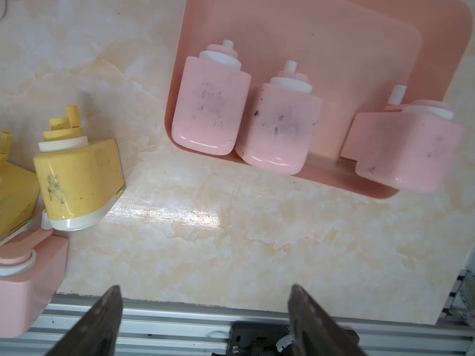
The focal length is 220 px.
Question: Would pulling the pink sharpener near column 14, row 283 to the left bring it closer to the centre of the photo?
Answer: no

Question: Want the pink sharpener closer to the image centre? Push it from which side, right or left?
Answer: left

